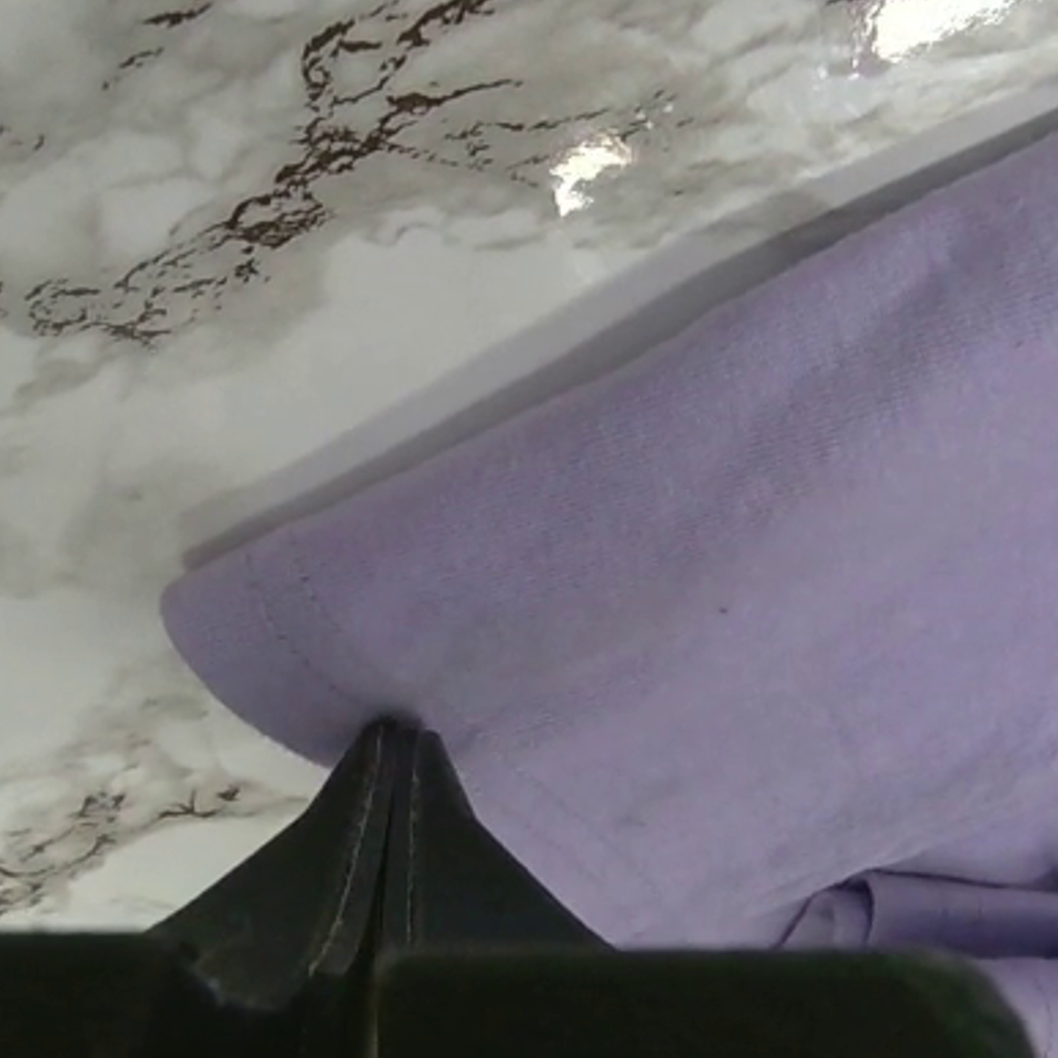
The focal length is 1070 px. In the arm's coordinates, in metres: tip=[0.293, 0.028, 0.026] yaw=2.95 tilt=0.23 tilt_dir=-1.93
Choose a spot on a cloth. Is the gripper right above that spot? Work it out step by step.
Cloth: pixel (873, 616)
Going straight down, the gripper lands at: (401, 696)
Gap right in the image ≈ 0.066 m
Gap up in the image ≈ 0.016 m
Image right, in the arm's axes = (cos(yaw), sin(yaw)) = (cos(2.95), sin(2.95)) = (-0.982, 0.190)
Image up, in the arm's axes = (-sin(yaw), cos(yaw)) = (-0.190, -0.982)
Move = gap right × image right + gap up × image up = 0.066 × (-0.982, 0.190) + 0.016 × (-0.190, -0.982) = (-0.068, -0.003) m
New position = tip + move = (0.293, 0.028) + (-0.068, -0.003) = (0.225, 0.025) m
Length of the move = √((-0.068)² + (-0.003)²) = 0.068 m
Lined up (within 0.02 m)? 0.068 ≥ 0.02, so no
